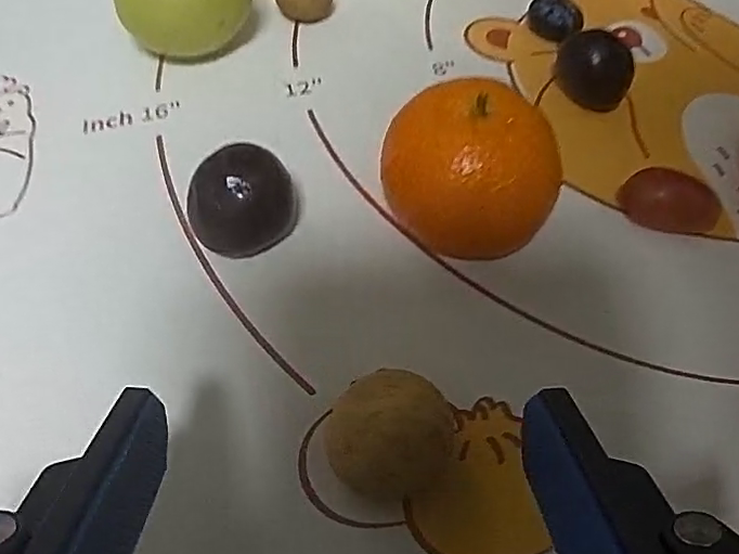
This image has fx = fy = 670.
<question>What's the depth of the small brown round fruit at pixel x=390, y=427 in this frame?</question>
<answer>Depth: 127 mm.</answer>
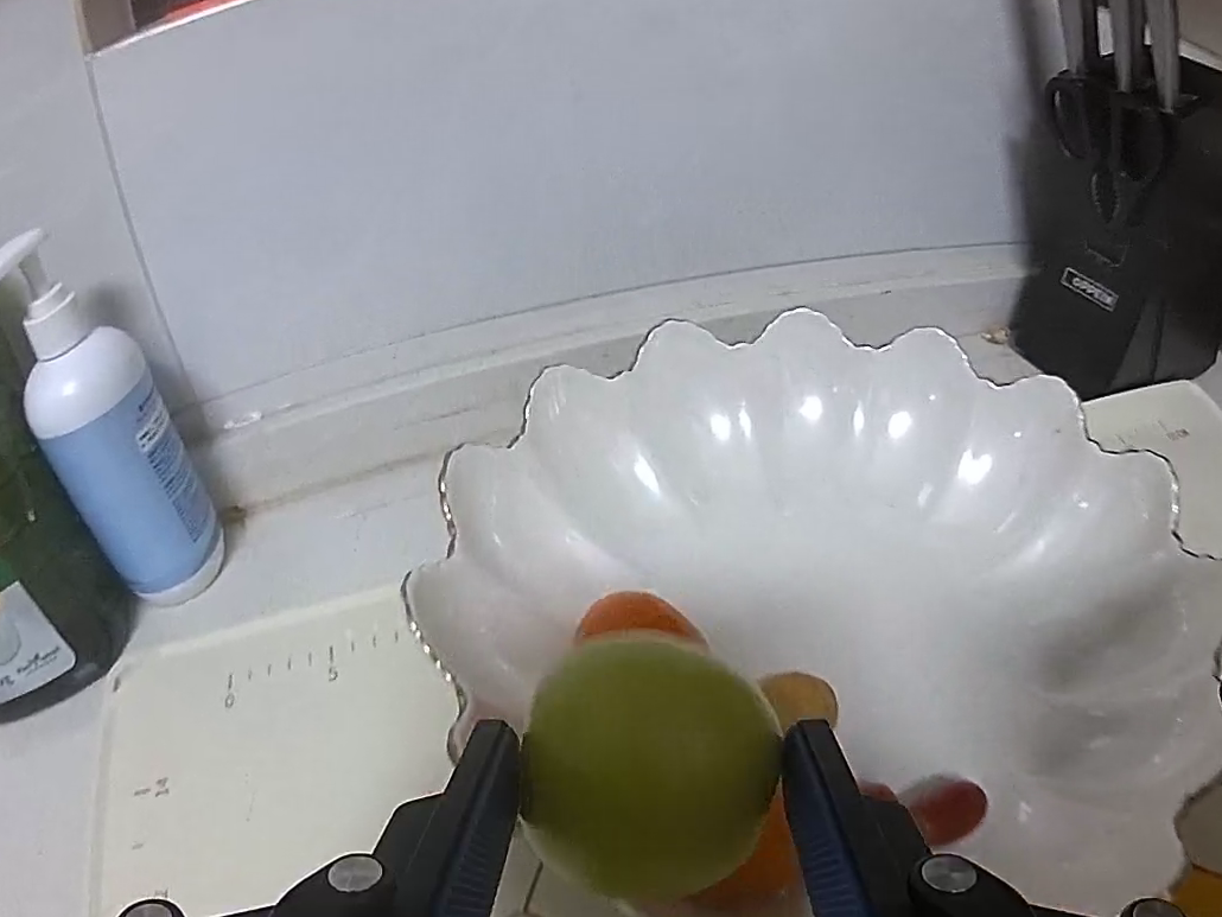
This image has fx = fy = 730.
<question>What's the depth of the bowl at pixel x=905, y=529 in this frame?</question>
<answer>Depth: 308 mm.</answer>
